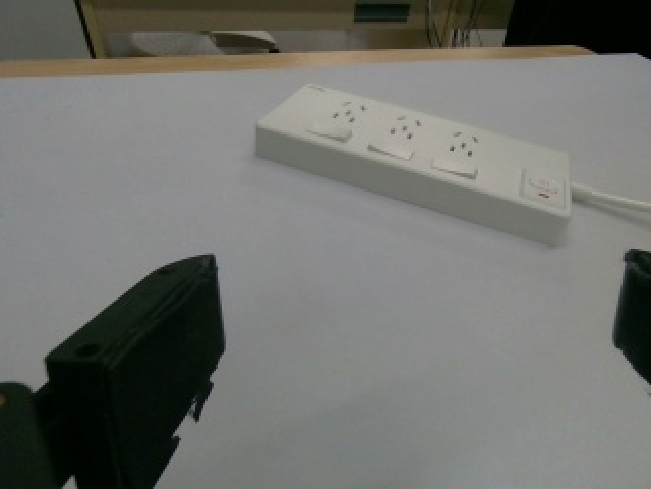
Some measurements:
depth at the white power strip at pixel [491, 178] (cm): 28.5
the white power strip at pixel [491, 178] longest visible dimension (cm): 21.1
